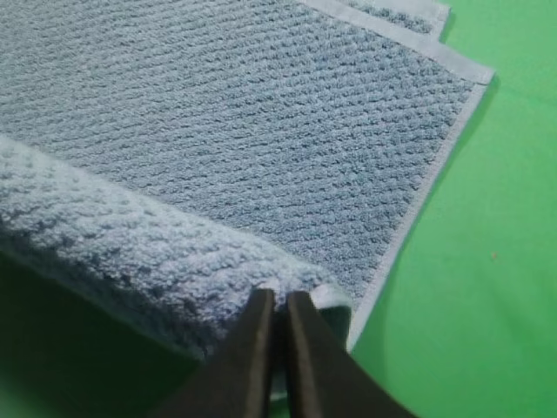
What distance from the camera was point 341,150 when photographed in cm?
26.0

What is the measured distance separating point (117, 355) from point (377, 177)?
0.184 metres

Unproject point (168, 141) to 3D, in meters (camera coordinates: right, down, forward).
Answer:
(-0.064, -0.033, 0.252)

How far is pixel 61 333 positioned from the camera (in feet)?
0.843

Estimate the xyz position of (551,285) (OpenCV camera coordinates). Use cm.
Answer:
(15.2, 4.8, 24.1)

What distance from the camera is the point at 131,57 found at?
0.273 metres

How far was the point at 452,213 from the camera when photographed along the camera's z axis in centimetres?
25.8

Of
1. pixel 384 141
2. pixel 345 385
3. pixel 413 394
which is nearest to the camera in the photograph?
pixel 345 385

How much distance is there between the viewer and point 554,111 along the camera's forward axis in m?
0.267

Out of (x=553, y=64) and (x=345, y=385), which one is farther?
(x=553, y=64)

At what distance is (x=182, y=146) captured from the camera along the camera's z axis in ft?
0.821

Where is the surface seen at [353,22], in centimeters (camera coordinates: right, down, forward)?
(4.9, -11.5, 28.2)

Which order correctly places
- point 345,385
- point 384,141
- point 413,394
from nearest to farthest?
point 345,385 < point 413,394 < point 384,141

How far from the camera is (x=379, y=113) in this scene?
265mm

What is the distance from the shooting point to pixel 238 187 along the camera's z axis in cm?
24.6

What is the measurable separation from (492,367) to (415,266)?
0.212 feet

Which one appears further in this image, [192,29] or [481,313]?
[192,29]

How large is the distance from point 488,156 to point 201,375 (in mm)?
243

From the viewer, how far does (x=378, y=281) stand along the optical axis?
0.808 ft

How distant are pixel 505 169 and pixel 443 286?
0.081m

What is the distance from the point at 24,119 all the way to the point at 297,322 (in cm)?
26.0

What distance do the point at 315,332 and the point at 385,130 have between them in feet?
0.634

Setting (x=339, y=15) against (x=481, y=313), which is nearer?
(x=481, y=313)
